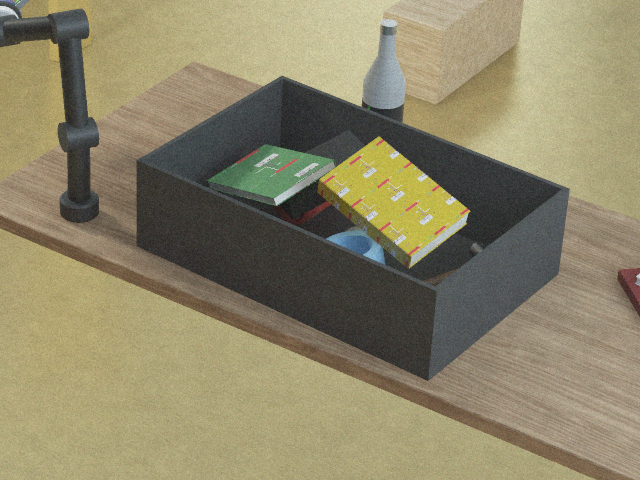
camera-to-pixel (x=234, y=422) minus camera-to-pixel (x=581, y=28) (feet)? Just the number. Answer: -5.7
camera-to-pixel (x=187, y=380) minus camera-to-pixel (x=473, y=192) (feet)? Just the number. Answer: 3.6
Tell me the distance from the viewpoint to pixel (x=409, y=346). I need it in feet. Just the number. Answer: 10.6
